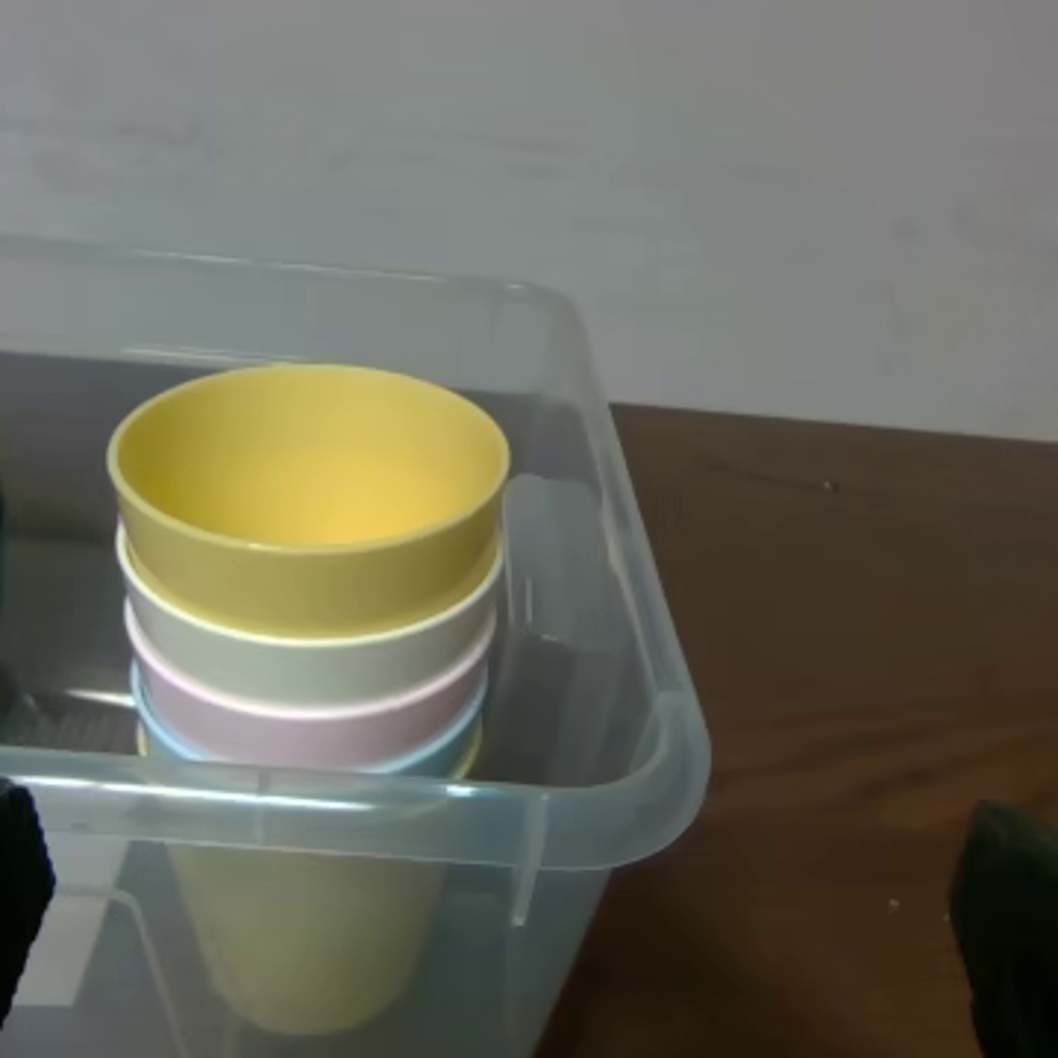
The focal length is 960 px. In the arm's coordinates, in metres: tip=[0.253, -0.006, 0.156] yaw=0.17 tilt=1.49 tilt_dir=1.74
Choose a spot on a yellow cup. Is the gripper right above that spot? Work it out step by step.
Yellow cup: pixel (307, 474)
Going straight down, the gripper lands: below the picture
Offset right in the picture ≈ -0.040 m
Offset up in the picture ≈ 0.127 m
Picture right, in the arm's axes = (cos(yaw), sin(yaw)) = (cos(0.17), sin(0.17)) = (0.986, 0.169)
Picture up, in the arm's axes = (-sin(yaw), cos(yaw)) = (-0.169, 0.986)
Move = offset right × picture right + offset up × picture up = -0.040 × (0.986, 0.169) + 0.127 × (-0.169, 0.986) = (-0.061, 0.118) m
Goal = tip + move = (0.253, -0.006) + (-0.061, 0.118) = (0.192, 0.112) m
Distance to move = √((-0.061)² + 0.118²) = 0.133 m
Lined up (within 0.02 m)? 0.133 ≥ 0.02, so no
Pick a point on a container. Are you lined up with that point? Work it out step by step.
Container: pixel (66, 327)
Going straight down, the gripper lands: below the picture
Offset right in the picture ≈ -0.165 m
Offset up in the picture ≈ 0.293 m
Picture right, in the arm's axes = (cos(yaw), sin(yaw)) = (cos(0.17), sin(0.17)) = (0.986, 0.169)
Picture up, in the arm's axes = (-sin(yaw), cos(yaw)) = (-0.169, 0.986)
Move = offset right × picture right + offset up × picture up = -0.165 × (0.986, 0.169) + 0.293 × (-0.169, 0.986) = (-0.212, 0.261) m
Goal = tip + move = (0.253, -0.006) + (-0.212, 0.261) = (0.041, 0.255) m
Distance to move = √((-0.212)² + 0.261²) = 0.336 m
Lined up (within 0.02 m)? 0.336 ≥ 0.02, so no
